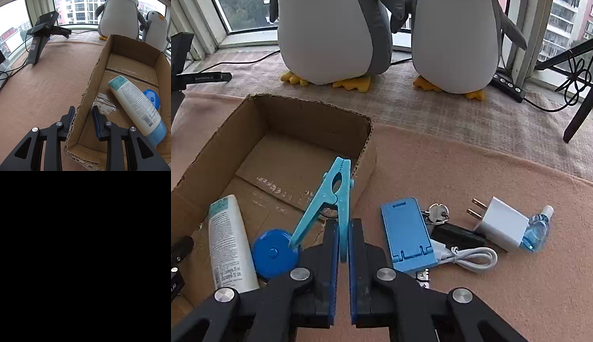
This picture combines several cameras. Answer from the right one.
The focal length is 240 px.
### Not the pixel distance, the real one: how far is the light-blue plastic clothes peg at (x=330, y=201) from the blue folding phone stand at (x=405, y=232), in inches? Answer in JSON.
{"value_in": 4.4}

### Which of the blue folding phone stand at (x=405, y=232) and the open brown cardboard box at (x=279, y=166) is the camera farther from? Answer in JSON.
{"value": "open brown cardboard box"}

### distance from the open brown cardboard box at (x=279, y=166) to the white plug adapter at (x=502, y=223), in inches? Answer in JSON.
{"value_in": 9.7}

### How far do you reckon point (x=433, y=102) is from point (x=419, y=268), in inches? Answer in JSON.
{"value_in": 8.6}

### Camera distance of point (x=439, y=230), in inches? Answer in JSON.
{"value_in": 8.4}

